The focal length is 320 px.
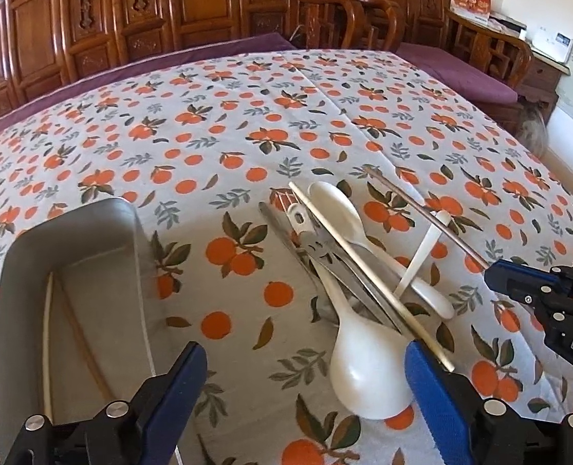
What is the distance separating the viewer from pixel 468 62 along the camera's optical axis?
1138 mm

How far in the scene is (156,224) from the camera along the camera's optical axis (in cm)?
26.5

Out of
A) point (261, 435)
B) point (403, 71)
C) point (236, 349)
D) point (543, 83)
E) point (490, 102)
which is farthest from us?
point (543, 83)

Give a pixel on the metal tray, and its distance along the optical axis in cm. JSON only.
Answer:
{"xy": [123, 232], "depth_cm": 23.0}

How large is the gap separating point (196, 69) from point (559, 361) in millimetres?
691

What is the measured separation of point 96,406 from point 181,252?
0.137 m

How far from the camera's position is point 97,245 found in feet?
0.752

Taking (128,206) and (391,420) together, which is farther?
(128,206)

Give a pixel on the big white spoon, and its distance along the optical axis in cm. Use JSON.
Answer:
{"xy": [367, 370], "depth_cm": 15.9}

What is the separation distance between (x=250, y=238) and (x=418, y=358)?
177 millimetres

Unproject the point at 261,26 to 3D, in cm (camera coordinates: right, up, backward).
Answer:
(-11.1, 83.4, -107.6)

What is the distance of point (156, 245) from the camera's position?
249 mm

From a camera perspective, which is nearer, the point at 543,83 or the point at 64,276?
the point at 64,276

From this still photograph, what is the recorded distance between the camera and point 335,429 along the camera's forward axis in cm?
15.8

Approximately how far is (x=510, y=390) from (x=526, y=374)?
0.022 m

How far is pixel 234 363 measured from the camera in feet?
0.610

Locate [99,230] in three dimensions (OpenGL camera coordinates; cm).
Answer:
(-14.9, 0.5, -22.1)

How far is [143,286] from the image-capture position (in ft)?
0.547

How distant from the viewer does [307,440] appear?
153 mm
